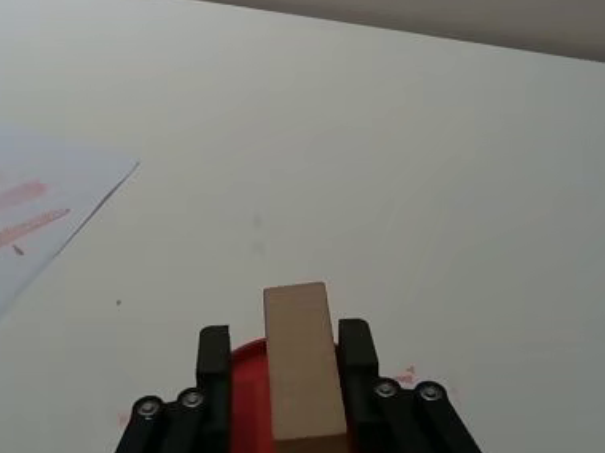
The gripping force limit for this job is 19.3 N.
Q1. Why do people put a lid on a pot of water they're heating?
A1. A lid traps heat and steam, so the water boils sooner.

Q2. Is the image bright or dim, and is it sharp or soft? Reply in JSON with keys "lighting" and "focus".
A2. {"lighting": "somewhat dim", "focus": "slightly soft"}

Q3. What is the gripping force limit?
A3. The gripping force limit is 19.3 N.

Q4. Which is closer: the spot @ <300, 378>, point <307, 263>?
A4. The spot @ <300, 378>

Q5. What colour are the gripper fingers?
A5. The gripper fingers are black.

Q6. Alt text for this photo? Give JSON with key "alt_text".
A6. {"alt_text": "A wooden block between two gripper fingers above a pale surface, with a marked sheet of paper at the left."}

